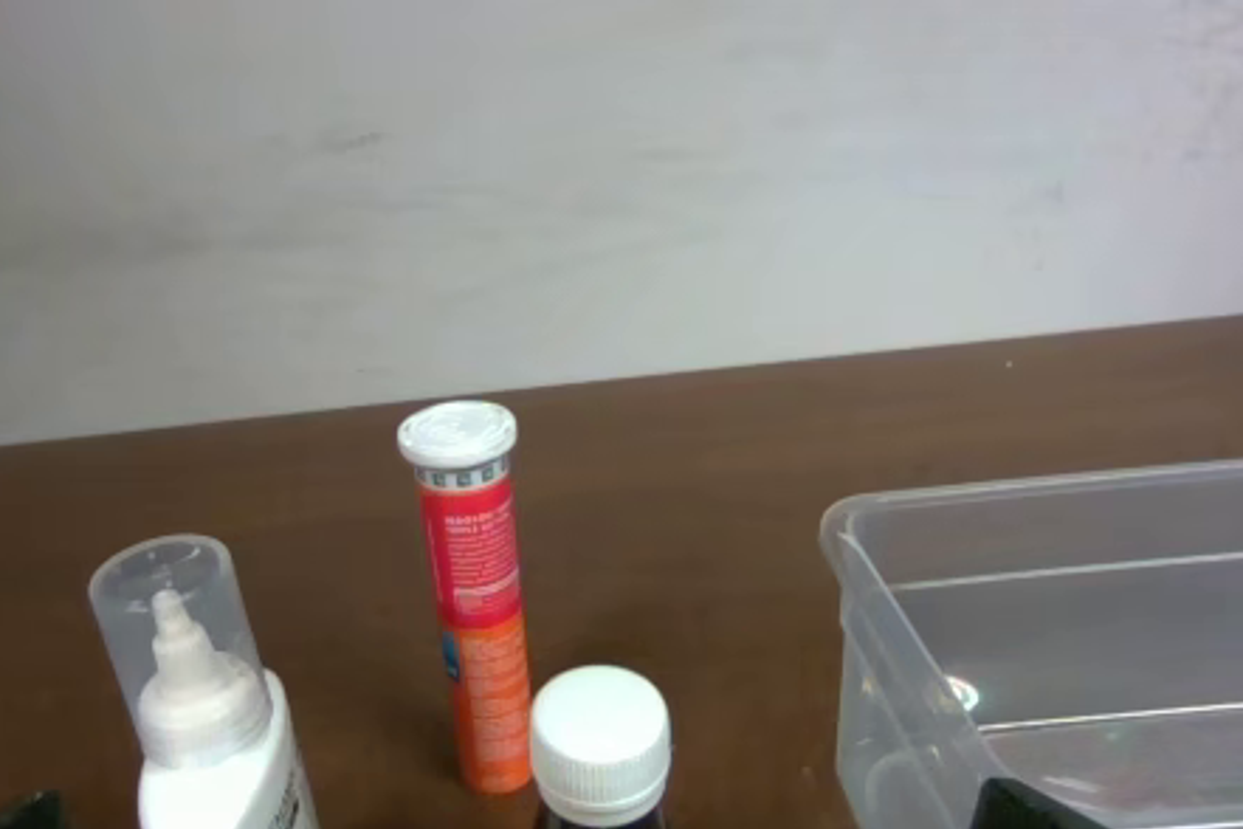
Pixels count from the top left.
Operator: Give your best guess for how wide the white cap located at (598, 706) is. Answer in cm. Leave out the unit.
Robot: 2.9
Operator: At what distance from the camera does the white cap located at (598, 706) appear? Answer in cm. Leave out the unit.
Robot: 19.3
